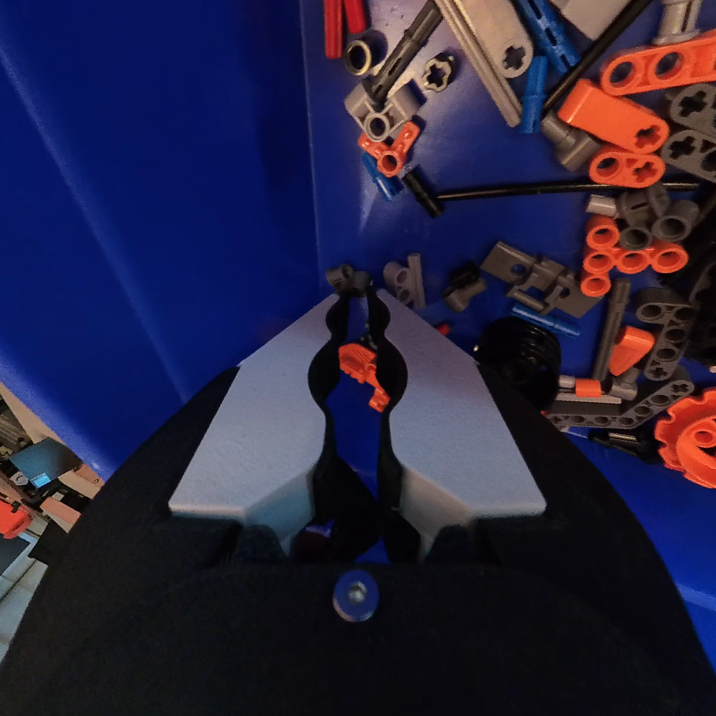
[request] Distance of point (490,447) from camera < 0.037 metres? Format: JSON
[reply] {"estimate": false}
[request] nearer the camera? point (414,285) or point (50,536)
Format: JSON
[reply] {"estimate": "point (414,285)"}
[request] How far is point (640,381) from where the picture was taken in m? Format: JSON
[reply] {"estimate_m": 0.137}
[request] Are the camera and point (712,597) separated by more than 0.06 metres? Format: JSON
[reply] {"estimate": true}
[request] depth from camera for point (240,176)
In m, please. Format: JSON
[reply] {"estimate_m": 0.096}
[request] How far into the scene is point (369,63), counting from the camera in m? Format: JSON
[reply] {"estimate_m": 0.091}
